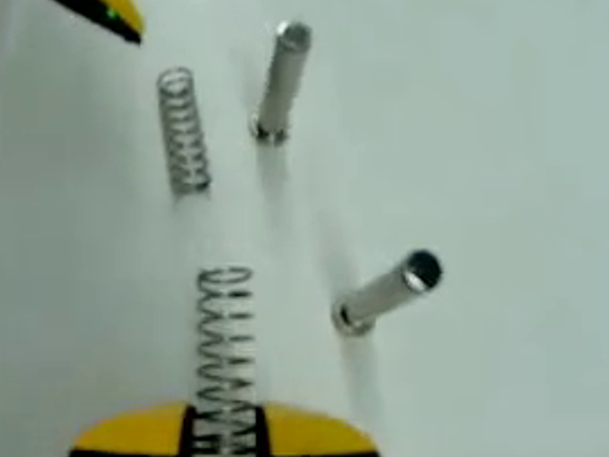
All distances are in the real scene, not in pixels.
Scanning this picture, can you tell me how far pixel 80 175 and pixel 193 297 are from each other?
0.07 metres

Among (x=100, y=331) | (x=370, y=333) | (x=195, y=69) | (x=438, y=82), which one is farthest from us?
(x=438, y=82)

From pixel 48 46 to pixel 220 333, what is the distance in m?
0.15

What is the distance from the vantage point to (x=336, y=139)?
0.20 m

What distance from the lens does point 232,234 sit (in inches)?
6.90

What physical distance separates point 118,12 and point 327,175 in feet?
0.34

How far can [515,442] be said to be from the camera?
0.17m

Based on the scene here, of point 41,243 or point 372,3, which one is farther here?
point 372,3

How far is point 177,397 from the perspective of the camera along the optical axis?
14.9cm

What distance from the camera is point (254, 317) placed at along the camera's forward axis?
0.17 meters

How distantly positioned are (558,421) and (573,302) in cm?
5.6

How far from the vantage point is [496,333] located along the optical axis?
185 mm

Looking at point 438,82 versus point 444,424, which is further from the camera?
point 438,82

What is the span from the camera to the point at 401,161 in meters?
0.20

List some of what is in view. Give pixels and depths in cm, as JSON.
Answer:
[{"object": "held spring", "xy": [220, 335], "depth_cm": 16.0}]

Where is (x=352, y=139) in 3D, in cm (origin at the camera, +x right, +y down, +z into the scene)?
(2.1, -3.8, 20.3)

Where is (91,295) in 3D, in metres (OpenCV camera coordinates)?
(-0.074, 0.025, 0.155)

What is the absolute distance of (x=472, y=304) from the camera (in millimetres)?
187
